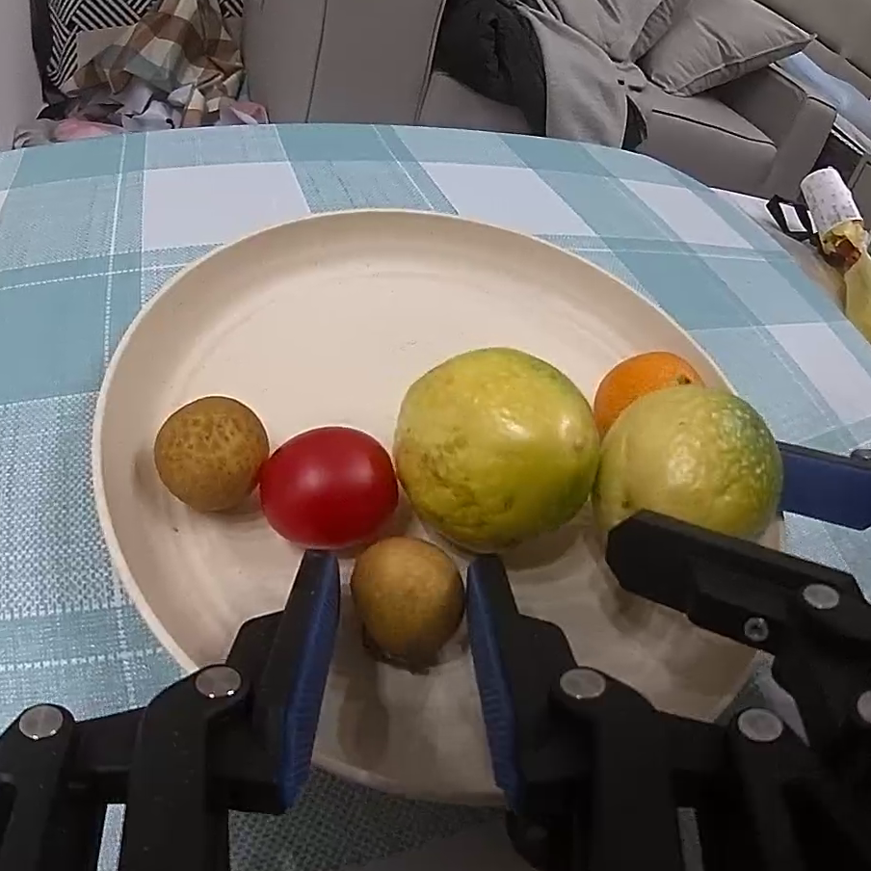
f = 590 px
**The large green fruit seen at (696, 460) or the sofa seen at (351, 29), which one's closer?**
large green fruit

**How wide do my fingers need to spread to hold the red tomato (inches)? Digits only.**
1.5

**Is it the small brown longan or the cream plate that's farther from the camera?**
cream plate

